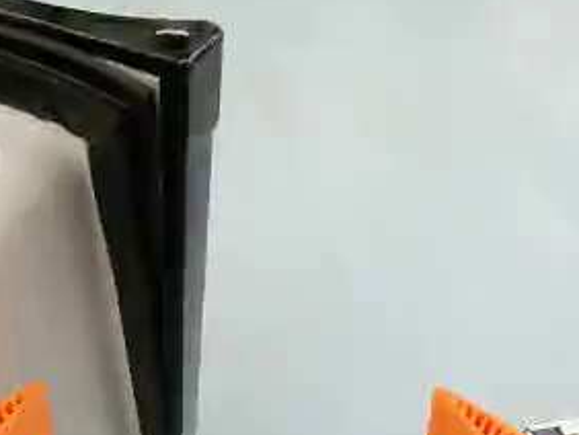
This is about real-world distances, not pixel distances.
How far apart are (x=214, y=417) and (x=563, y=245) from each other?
1098 millimetres

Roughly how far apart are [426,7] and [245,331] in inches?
85.33

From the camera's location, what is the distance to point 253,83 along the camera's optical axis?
1.836m

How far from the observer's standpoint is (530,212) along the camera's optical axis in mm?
1522

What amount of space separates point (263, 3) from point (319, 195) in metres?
1.353

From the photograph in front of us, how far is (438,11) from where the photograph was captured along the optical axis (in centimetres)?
261.1

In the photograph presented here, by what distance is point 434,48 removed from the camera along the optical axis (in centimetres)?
228.4

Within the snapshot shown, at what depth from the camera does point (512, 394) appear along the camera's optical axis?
1.032 metres

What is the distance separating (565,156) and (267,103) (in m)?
1.018

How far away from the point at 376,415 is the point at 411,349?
195 mm

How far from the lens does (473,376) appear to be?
3.440 ft

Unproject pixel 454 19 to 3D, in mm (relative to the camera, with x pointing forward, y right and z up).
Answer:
(2578, 774, 923)

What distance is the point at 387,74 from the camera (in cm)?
203.5

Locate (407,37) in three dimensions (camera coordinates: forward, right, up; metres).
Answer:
(2.326, 0.502, 0.763)

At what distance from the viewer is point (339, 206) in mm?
1399

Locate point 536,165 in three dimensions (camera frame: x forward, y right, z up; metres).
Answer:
(1.720, 0.799, 0.158)

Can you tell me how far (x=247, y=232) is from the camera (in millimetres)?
1254

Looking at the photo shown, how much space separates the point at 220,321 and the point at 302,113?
36.16 inches
